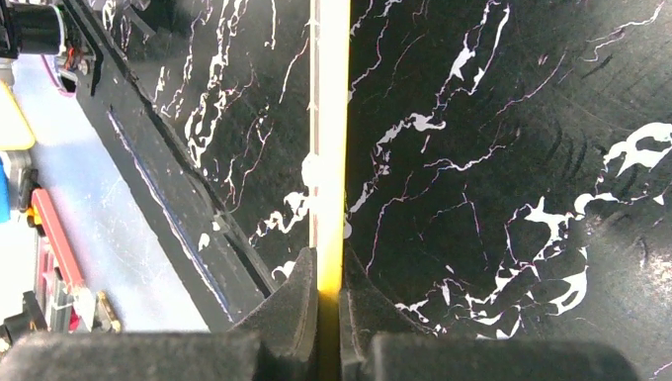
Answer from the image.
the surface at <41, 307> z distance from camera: 39 inches
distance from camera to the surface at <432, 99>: 9 inches
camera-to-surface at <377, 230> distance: 11 inches
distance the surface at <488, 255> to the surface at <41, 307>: 44 inches
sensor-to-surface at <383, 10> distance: 10 inches
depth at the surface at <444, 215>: 10 inches
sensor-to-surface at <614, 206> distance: 7 inches
